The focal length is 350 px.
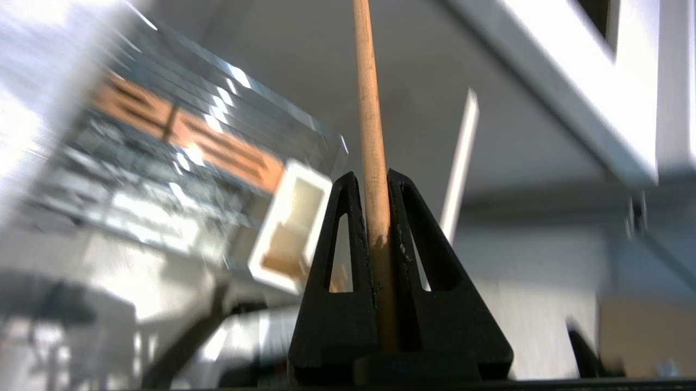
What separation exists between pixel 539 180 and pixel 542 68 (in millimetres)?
380

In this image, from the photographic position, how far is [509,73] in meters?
0.492

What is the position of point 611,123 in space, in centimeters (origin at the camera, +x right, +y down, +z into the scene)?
(36.9, -10.3, 48.0)

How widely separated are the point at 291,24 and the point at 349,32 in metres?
0.090

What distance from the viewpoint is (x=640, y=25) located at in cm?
57.7

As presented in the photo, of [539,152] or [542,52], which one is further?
[539,152]

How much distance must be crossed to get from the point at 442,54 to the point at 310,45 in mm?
204

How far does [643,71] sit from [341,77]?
1.600 feet

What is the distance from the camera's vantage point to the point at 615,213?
0.642 meters

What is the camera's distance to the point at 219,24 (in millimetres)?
561

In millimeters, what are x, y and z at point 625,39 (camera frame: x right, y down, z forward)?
(430, -243, 533)

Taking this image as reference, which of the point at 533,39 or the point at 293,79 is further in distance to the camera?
the point at 293,79

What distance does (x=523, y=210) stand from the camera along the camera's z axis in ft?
2.564

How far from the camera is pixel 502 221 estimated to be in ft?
2.754

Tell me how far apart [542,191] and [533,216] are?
6.0 cm

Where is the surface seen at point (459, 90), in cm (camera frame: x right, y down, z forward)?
(18.0, -17.1, 55.4)

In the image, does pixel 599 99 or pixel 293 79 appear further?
pixel 293 79

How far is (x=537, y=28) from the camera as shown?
0.392m

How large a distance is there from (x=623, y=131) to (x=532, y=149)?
15.9 centimetres

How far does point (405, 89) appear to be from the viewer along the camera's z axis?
23.34 inches

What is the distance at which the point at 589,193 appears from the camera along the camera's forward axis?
682mm
